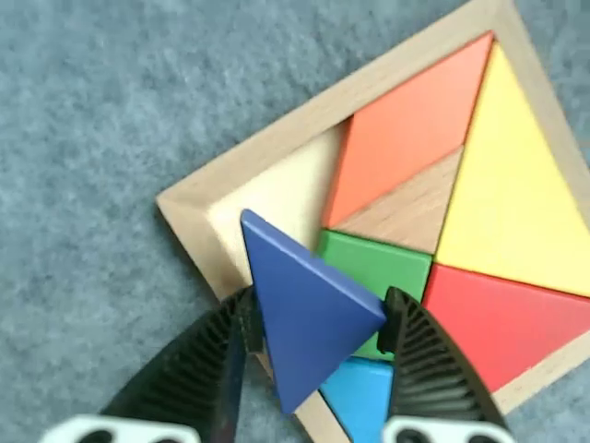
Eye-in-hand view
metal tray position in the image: not in the image
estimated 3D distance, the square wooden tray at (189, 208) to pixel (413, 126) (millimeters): 71
